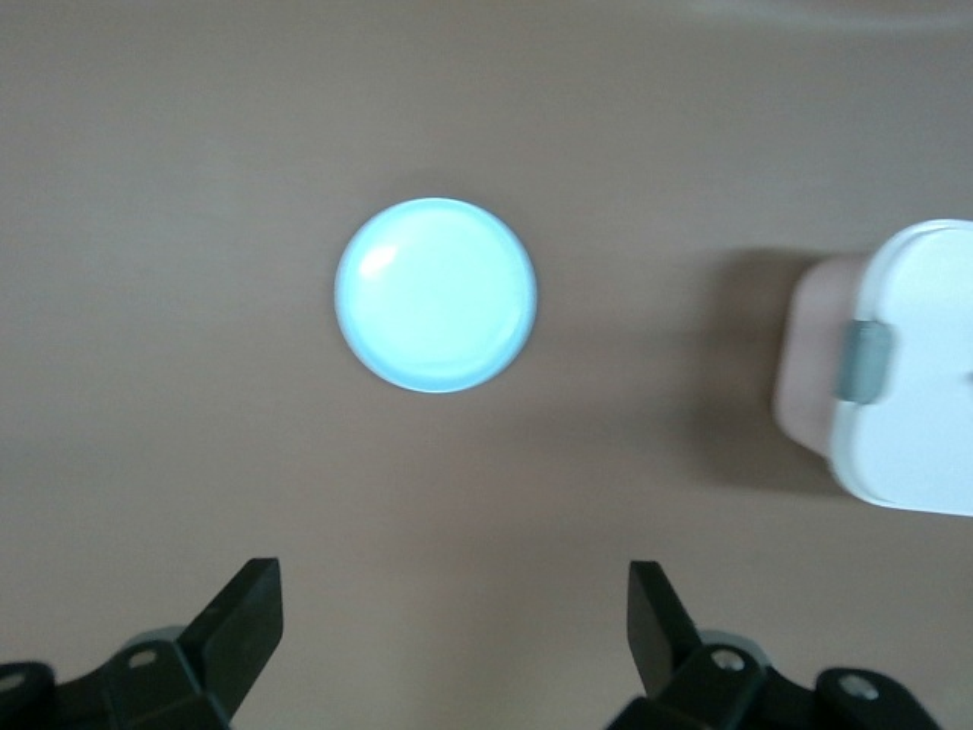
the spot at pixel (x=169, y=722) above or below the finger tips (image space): below
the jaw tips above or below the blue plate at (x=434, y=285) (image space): below
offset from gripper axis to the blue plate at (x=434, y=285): left 4.6 centimetres and up 11.0 centimetres
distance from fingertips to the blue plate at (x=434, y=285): 43.9 centimetres
